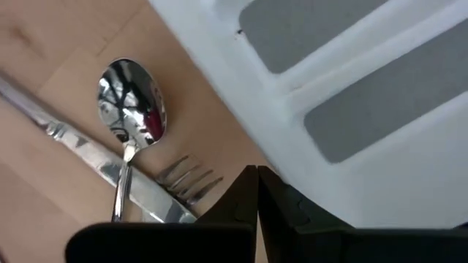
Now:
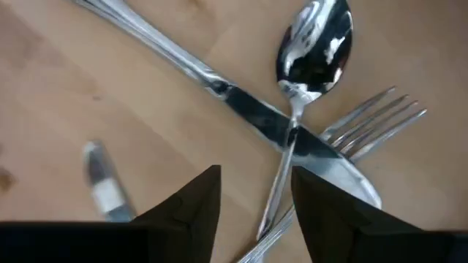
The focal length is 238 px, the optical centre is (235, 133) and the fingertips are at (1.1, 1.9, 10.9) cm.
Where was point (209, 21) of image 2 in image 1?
[38, 57]
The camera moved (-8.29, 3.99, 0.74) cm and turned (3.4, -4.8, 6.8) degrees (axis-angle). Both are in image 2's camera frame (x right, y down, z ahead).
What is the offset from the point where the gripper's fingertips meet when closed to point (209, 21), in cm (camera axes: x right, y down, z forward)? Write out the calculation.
Match in image 1: (38, 57)
Lens distortion: small
With the camera's turn undone = (38, 57) rotated by (-3.4, 4.8, -6.8) degrees = (66, 97)
Parallax in x = 66 − 209 = -143 px
Pixels from centre = 66 − 235 = -169 px
Depth = (focal length × move right − pixels from centre × move ahead) ÷ parallax = (238 × (-8.29) − (-169) × 0.74) ÷ (-143) = (-1973.02 − (-125.06)) ÷ (-143) = -1847.96 ÷ (-143) = 12.9 cm
Right of the camera = (x − centre x) × depth ÷ focal length = (209 − 235) × 12.9 ÷ 238 = -1.4 cm
Down from the camera = (y − centre y) × depth ÷ focal length = (21 − 133) × 12.9 ÷ 238 = -6.1 cm
From the fingertips = (right, down, depth) − fingertips = (-1.4, -6.1, 12.9) − (1.1, 1.9, 10.9) = (-2.5, -8.0, 2.0) cm
Between the fingers? no
